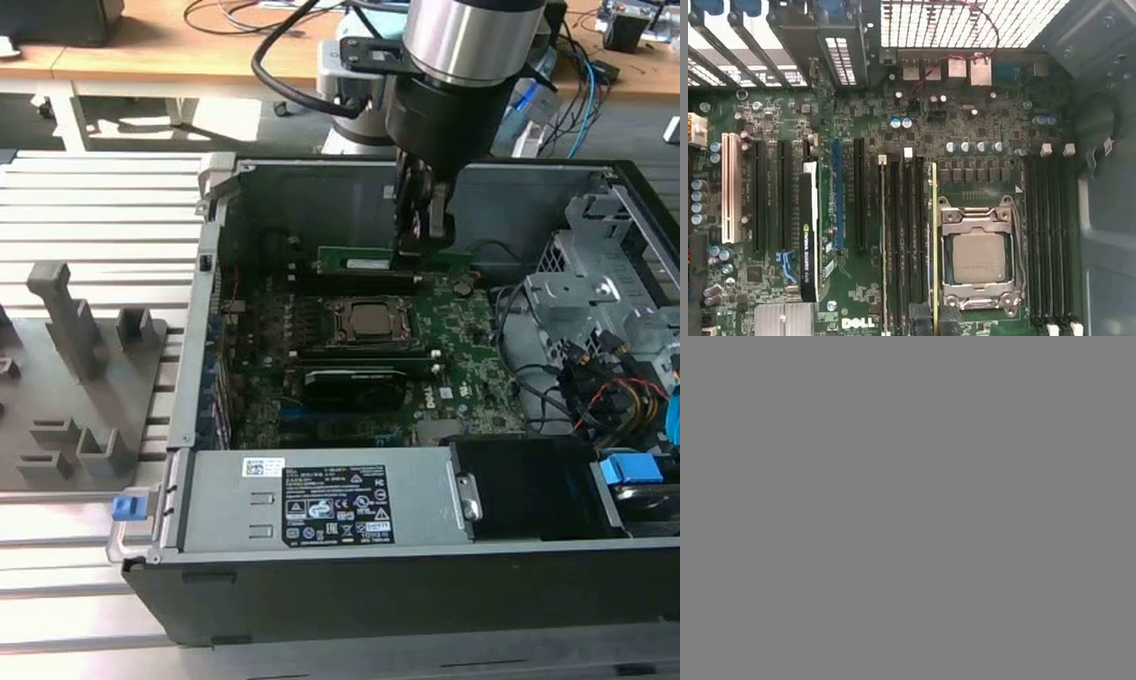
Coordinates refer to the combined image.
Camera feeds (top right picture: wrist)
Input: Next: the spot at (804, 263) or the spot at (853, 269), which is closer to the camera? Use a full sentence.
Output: In the depth comparison of the spot at (804, 263) and the spot at (853, 269), the closer one is the spot at (804, 263).
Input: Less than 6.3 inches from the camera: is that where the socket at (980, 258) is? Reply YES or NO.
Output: NO
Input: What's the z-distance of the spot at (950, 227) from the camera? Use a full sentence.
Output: The camera depth at the spot at (950, 227) is 11.5 inches.
